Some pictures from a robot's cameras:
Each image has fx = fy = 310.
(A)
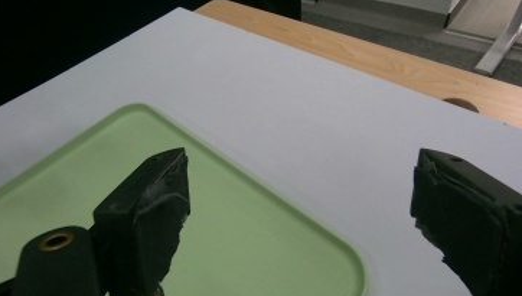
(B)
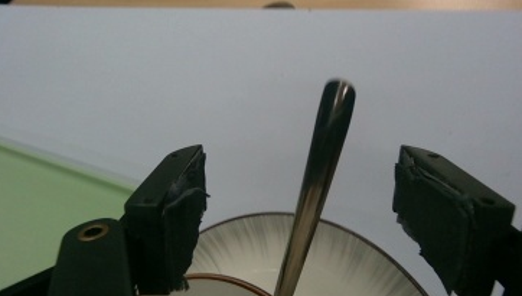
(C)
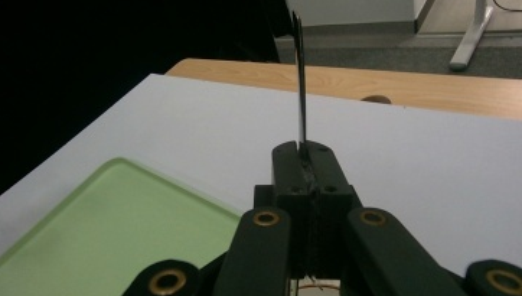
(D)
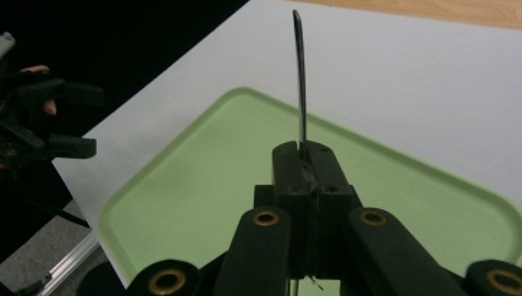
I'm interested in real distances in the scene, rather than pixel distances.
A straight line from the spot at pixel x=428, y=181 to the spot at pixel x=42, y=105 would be forty-one centimetres long.
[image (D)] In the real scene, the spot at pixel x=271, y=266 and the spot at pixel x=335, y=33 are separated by forty-eight centimetres, point to point.
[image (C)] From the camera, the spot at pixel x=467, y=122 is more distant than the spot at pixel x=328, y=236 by twenty-six centimetres.
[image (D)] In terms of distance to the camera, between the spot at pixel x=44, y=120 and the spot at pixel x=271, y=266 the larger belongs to the spot at pixel x=44, y=120.
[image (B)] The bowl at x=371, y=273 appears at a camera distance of fifteen centimetres.
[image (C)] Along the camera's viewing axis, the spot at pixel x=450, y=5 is one hundred sixty-eight centimetres out.
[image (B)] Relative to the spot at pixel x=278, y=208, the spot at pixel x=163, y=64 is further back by twelve centimetres.
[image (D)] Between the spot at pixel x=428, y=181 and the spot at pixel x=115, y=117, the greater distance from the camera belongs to the spot at pixel x=115, y=117.
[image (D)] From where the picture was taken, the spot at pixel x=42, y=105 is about thirty-five centimetres away.
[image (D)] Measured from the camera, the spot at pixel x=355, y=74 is forty-one centimetres away.
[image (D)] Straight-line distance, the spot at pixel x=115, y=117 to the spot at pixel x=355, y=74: forty-one centimetres.
